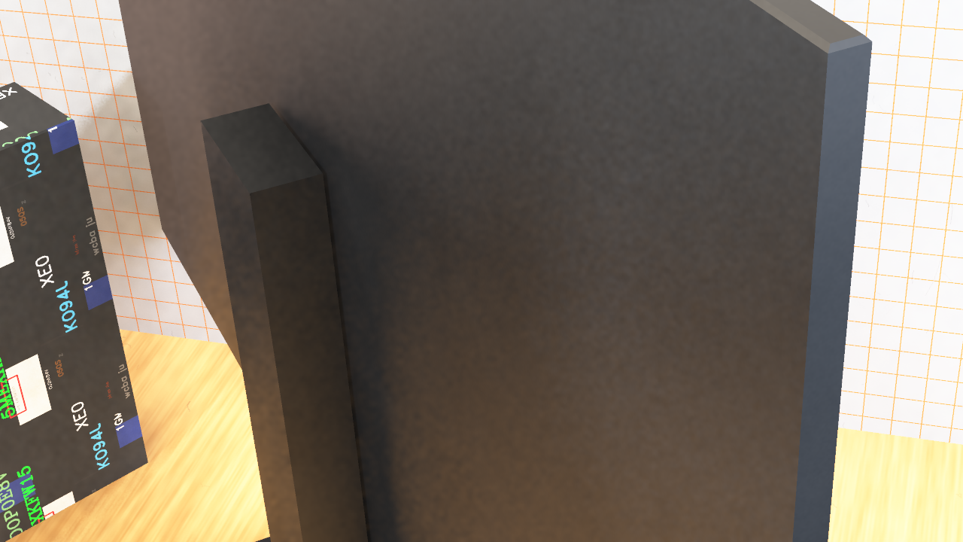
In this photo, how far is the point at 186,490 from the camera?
0.837 m

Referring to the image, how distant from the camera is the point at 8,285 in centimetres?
75.3

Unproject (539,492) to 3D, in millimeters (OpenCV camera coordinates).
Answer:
(15, 57, 430)

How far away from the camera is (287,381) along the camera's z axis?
0.575 m

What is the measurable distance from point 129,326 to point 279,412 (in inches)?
15.31

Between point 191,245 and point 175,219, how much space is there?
0.096ft

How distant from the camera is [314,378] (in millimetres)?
580

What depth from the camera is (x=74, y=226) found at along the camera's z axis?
0.765 m

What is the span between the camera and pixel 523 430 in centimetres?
42.8

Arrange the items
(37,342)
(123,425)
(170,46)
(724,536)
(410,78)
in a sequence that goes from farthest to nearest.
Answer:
1. (123,425)
2. (37,342)
3. (170,46)
4. (410,78)
5. (724,536)

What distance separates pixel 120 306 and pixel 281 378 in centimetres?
39.7

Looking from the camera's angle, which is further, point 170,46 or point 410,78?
point 170,46

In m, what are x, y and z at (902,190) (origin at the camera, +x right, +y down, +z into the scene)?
(0.194, -0.037, 0.765)

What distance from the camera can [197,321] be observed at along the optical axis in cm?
93.5

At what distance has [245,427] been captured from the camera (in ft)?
2.875

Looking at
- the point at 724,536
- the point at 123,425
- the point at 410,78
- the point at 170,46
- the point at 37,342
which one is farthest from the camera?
the point at 123,425

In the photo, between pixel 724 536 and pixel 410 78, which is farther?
pixel 410 78

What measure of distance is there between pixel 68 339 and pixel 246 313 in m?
0.226

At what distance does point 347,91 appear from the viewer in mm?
491

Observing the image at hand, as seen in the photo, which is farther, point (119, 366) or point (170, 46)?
point (119, 366)

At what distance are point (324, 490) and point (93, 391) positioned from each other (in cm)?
24.4

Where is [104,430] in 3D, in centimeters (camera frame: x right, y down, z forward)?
(-18.8, 8.0, 82.7)

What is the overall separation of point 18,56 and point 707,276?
0.638m
